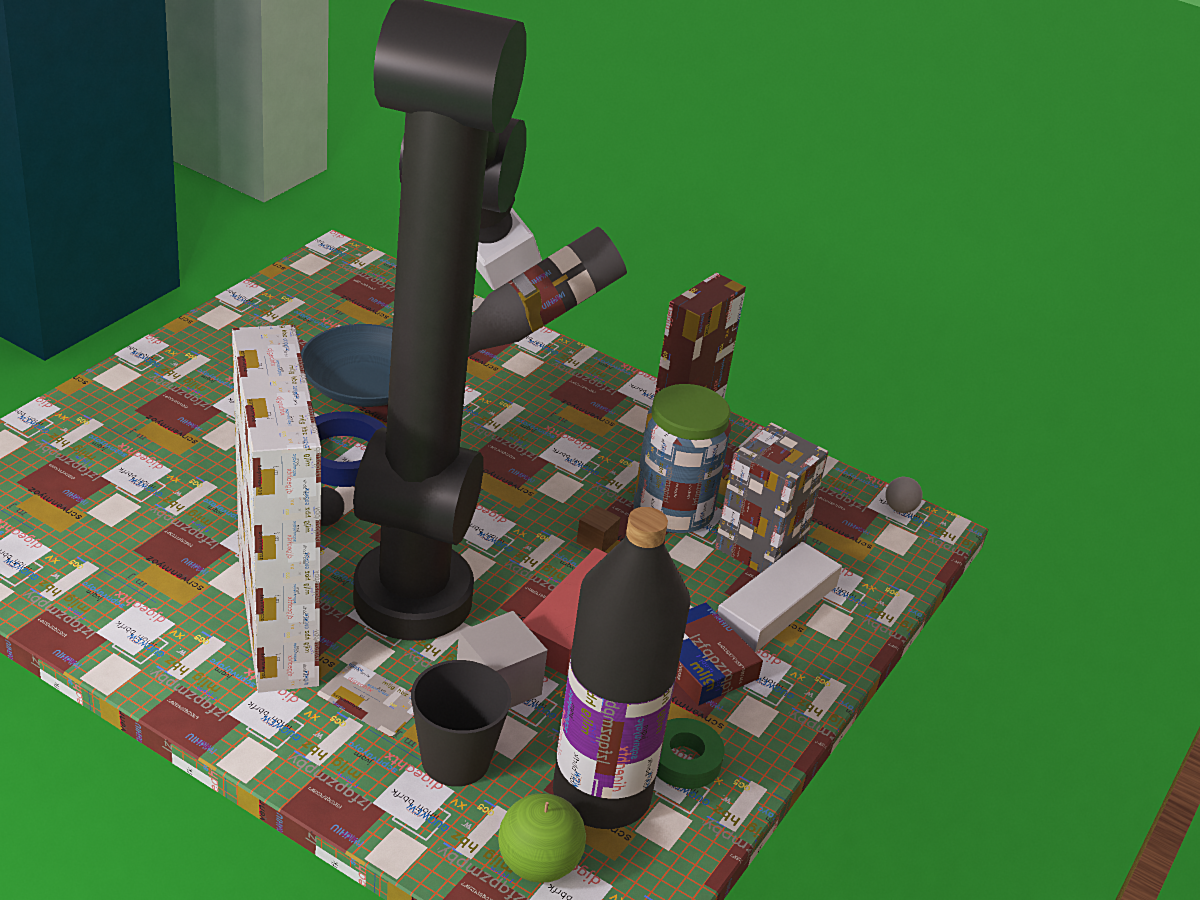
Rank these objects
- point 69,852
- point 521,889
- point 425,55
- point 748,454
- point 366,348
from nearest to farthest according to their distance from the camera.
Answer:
point 425,55, point 521,889, point 748,454, point 366,348, point 69,852

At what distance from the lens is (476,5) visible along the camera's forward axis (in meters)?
4.866

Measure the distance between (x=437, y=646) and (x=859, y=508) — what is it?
0.514 m

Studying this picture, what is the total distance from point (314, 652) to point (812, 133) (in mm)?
3256

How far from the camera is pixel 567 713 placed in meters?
1.356

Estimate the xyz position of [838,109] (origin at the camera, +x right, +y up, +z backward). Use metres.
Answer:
(0.667, 0.952, -4.575)

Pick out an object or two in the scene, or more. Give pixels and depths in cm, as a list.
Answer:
- ball [903, 494]: 176.6 cm
- jar [683, 455]: 165.2 cm

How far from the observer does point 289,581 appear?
140.6cm

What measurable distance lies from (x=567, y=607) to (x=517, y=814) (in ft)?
0.920

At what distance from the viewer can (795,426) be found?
3353mm

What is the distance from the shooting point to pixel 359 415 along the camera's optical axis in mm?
1783

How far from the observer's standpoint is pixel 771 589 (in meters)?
1.623

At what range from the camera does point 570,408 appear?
1.877 meters

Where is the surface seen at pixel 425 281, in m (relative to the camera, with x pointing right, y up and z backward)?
(-0.144, 0.139, -1.348)

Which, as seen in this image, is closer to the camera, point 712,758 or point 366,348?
point 712,758

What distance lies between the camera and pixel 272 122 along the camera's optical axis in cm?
372.1

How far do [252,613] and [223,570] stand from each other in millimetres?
149

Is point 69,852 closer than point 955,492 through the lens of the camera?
Yes
